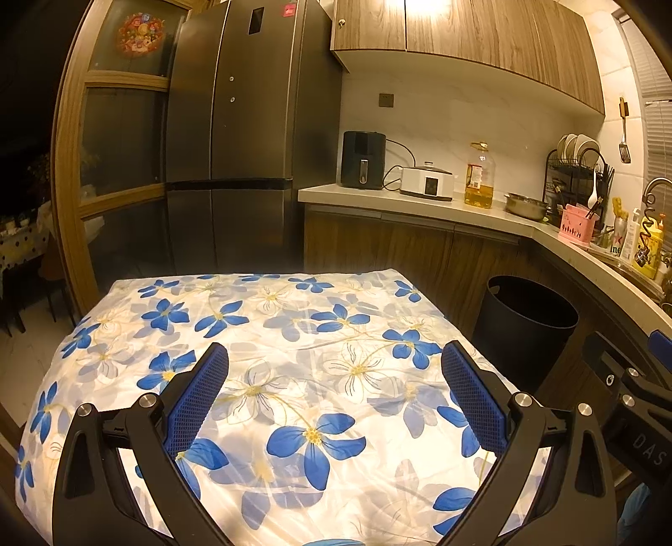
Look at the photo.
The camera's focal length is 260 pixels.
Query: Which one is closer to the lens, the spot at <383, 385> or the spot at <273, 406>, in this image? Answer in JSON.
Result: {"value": "spot at <273, 406>"}
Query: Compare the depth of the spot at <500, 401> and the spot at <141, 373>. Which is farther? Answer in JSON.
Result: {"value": "spot at <141, 373>"}
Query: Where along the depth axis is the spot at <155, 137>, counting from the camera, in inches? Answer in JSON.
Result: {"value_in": 39.3}
